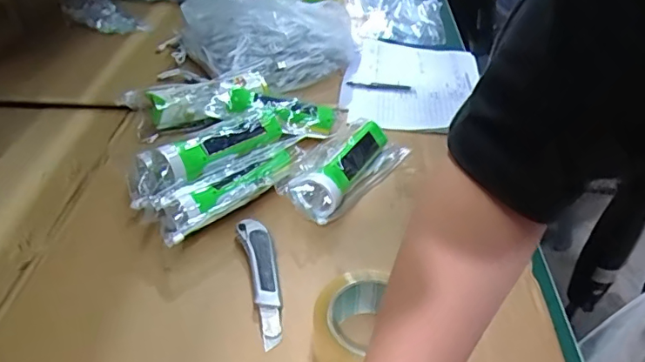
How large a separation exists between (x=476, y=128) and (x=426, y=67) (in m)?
0.688

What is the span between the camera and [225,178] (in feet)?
2.085

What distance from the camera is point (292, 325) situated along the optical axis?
54.2cm

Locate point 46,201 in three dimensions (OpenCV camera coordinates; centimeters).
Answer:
(-34.3, 2.5, 66.0)

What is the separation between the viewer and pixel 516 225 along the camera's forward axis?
29.1 centimetres

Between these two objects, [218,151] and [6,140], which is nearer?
[218,151]

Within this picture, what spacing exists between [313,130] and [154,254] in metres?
0.285

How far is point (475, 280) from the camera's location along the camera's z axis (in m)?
0.281

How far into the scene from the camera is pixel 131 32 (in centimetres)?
107.5

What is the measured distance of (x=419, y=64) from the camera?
0.963m

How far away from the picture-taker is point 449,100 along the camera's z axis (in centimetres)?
84.7

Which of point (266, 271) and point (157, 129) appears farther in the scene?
point (157, 129)

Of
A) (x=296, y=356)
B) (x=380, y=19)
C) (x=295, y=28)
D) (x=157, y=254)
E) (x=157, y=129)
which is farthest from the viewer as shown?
(x=380, y=19)

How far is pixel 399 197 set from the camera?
0.679m

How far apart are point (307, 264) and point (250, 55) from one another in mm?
414

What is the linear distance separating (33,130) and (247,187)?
43.8 centimetres

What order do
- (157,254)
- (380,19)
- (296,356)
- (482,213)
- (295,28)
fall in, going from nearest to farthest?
(482,213)
(296,356)
(157,254)
(295,28)
(380,19)

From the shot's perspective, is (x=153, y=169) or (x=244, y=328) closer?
(x=244, y=328)

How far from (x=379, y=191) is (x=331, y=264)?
13.9cm

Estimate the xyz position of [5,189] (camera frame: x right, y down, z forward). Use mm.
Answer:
(-405, 10, 680)

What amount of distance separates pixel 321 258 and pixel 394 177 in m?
0.179

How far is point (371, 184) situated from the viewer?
2.266 feet

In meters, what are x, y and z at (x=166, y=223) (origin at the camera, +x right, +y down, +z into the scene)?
(-0.180, 0.049, 0.611)
